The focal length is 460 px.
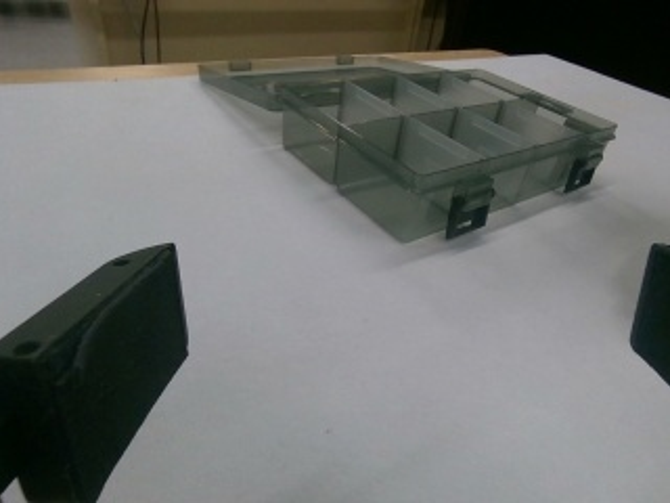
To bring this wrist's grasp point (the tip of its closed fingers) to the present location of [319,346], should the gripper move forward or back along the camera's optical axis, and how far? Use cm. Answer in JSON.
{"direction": "forward", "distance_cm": 6.6}

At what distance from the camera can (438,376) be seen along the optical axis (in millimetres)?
170

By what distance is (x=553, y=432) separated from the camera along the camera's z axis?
0.510 ft

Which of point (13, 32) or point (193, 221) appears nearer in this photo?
point (193, 221)

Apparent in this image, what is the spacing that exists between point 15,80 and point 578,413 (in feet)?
1.567

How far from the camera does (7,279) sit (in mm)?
188

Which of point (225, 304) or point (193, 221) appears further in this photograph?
point (193, 221)

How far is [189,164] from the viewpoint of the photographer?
0.913ft

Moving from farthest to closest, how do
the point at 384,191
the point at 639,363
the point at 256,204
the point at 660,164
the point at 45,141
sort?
the point at 660,164 → the point at 45,141 → the point at 256,204 → the point at 384,191 → the point at 639,363

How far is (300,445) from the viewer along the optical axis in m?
0.144

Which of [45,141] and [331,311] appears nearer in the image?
[331,311]

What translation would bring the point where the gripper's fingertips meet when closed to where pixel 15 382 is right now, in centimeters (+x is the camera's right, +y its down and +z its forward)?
(-5.5, 1.4, -5.3)

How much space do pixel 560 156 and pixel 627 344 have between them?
0.418 feet

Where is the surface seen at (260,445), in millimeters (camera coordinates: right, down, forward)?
(-23, 60, 143)

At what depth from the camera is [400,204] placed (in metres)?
0.224

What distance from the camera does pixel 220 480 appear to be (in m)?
0.133

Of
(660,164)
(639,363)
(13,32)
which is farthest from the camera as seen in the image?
(13,32)

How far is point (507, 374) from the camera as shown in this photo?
17.5cm

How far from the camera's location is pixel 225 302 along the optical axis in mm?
190

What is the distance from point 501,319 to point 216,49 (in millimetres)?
1583

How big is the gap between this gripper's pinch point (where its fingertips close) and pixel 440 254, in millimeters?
128

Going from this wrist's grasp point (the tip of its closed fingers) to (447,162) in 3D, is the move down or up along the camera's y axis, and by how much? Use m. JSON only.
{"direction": "up", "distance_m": 0.052}

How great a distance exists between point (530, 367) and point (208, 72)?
335mm

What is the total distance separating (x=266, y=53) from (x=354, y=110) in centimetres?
147.5

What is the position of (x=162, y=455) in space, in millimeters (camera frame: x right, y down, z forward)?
(-51, 61, 137)

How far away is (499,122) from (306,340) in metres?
0.234

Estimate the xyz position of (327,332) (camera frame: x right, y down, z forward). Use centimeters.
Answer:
(-0.3, 3.2, 18.3)
